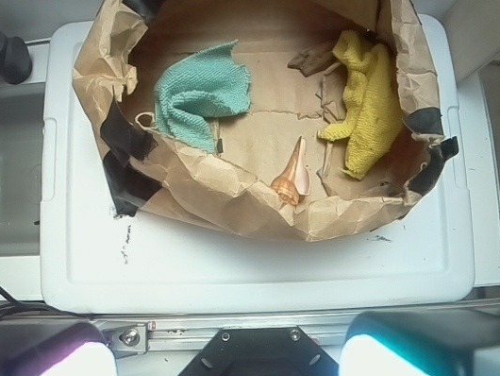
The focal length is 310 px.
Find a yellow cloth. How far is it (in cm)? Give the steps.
Pixel: (372, 123)
Endpoints: (352, 176), (375, 45)
Size in pixels = √((375 − 352)² + (176 − 45)²) = 133 px
Actual size ≈ 11.2 cm
Distance from the camera = focal length × actual size ÷ size in pixels = 310 × 11.2 ÷ 133 = 26.1 cm
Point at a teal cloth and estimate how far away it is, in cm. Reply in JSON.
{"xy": [205, 85], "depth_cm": 27.7}
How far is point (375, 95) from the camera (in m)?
0.246
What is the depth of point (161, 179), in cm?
19.4
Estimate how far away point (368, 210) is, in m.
0.179
